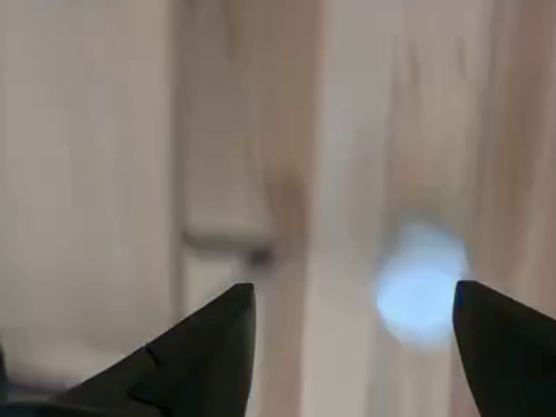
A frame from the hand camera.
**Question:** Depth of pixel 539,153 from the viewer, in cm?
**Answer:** 27.4

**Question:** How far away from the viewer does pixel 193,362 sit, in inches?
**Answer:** 2.7

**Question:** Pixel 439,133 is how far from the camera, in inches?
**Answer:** 11.2

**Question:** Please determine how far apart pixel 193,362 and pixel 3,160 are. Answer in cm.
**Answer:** 14.3

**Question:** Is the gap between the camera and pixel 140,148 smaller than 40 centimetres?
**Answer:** Yes.

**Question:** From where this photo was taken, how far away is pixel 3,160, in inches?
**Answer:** 7.1

